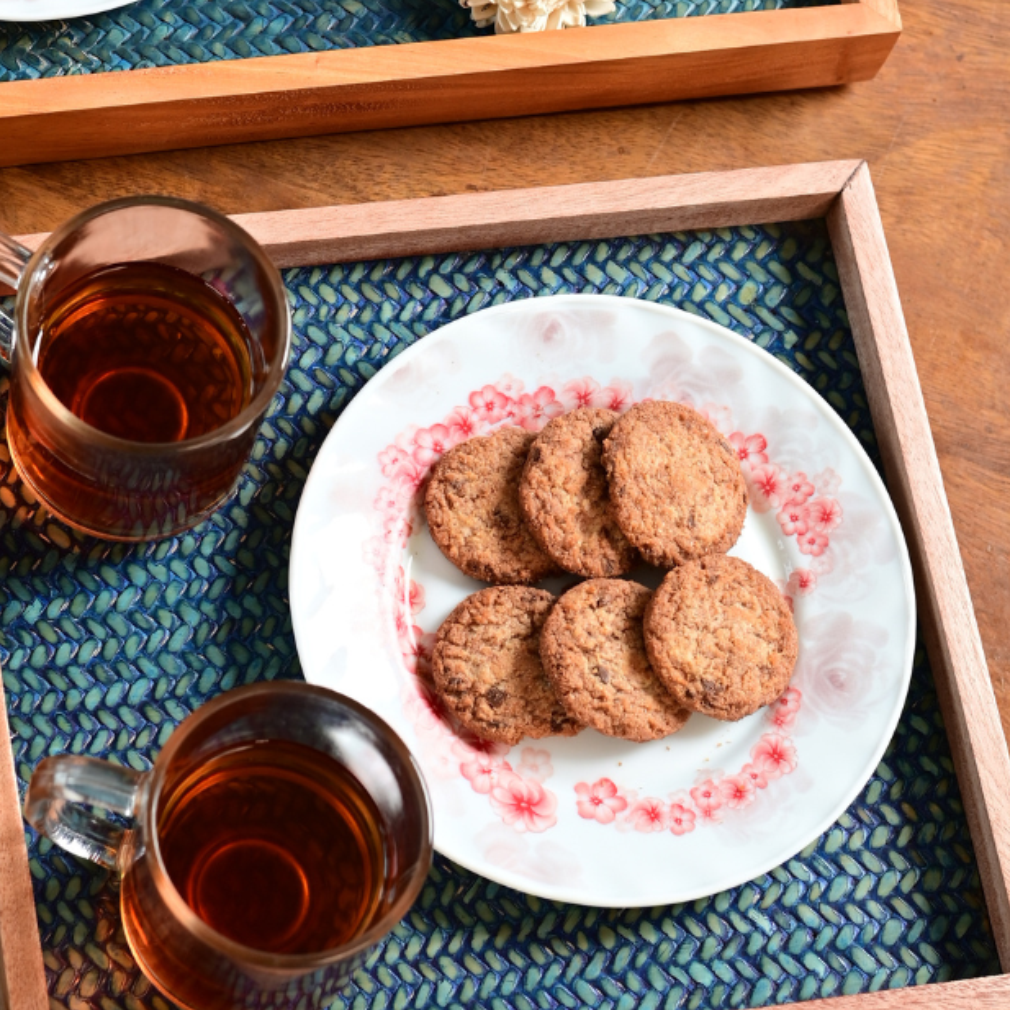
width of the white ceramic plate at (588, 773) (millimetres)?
My estimate is 192 millimetres.

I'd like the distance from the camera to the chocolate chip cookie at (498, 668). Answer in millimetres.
It's 956 millimetres away.

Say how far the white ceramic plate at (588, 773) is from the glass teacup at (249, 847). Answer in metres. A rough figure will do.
Roughly 0.11 metres.

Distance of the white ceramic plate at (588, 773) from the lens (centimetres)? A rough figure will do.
Estimated at 96 centimetres.

